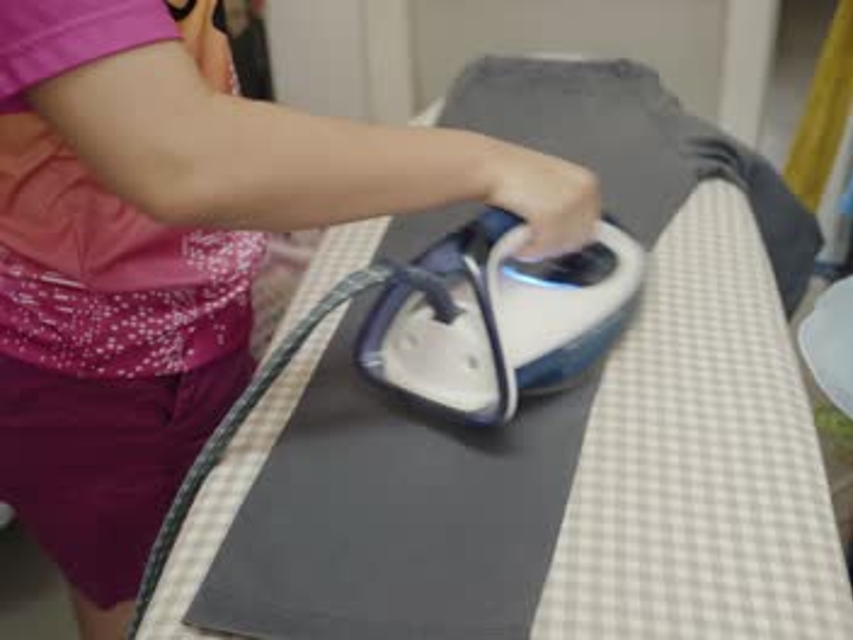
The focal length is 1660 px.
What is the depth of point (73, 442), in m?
1.566
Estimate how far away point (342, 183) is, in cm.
129.3
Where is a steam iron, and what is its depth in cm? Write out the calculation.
Location: (497, 318)
Edges: (359, 364), (643, 272)
Size in the image = sqrt((643 - 359)^2 + (364 - 272)^2) = 299 px
True size ≈ 26.0 cm
Distance = focal length * true size / size in the image = 1660 * 26.0 / 299 = 144.3 cm
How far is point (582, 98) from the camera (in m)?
1.915
